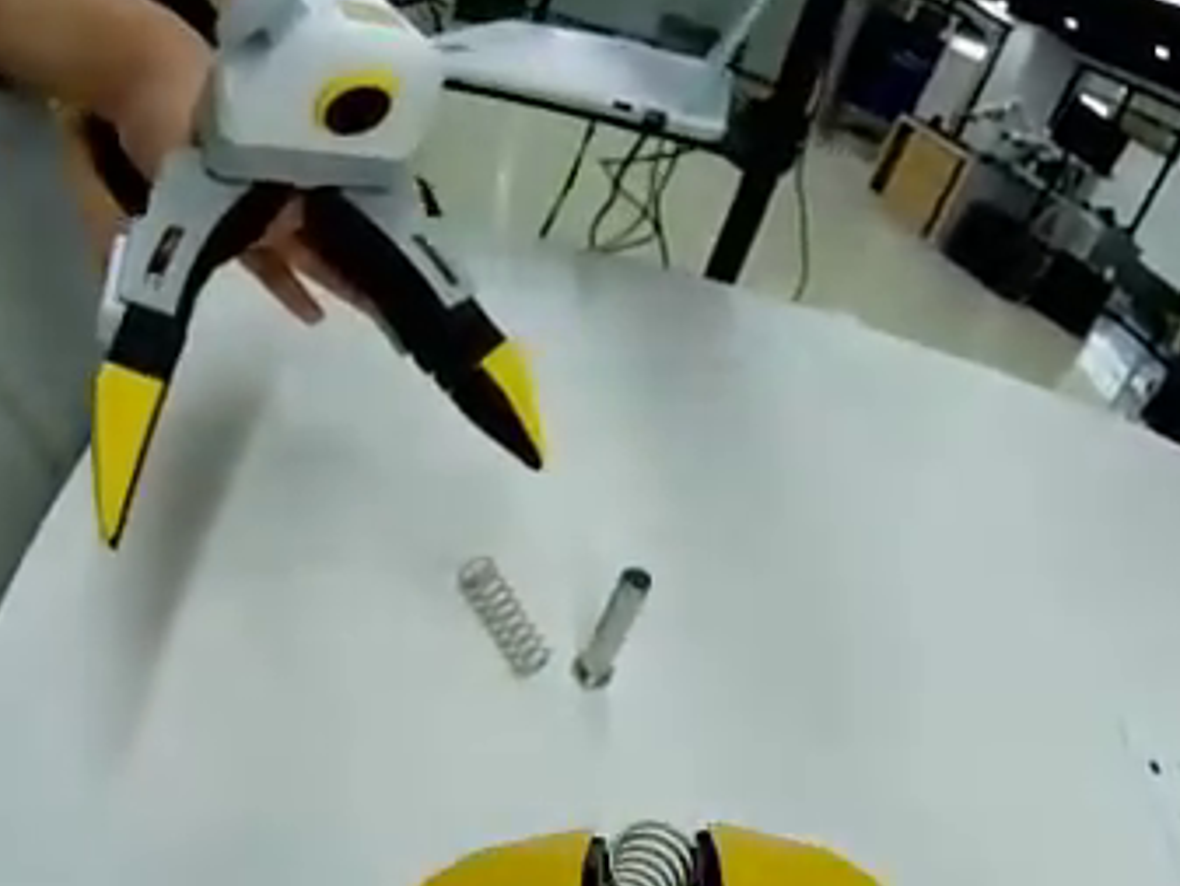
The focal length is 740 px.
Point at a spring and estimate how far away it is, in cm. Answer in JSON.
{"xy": [481, 579], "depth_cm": 29.6}
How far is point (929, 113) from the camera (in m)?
4.92
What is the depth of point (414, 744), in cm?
24.2
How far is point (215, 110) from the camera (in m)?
0.18
